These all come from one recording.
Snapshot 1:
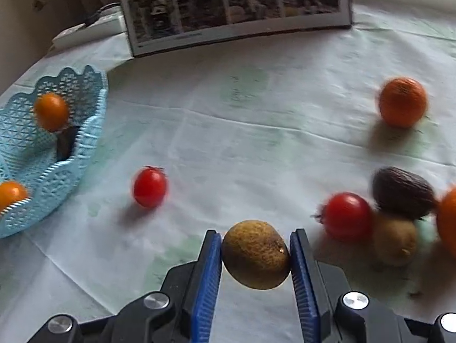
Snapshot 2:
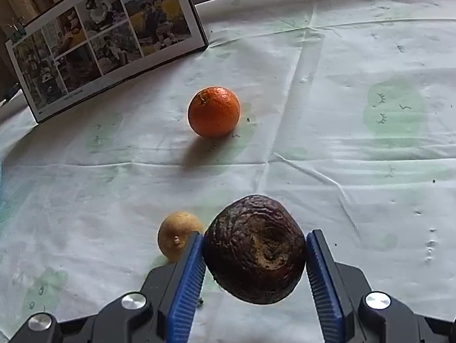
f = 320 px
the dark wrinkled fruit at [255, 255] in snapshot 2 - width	3.6cm
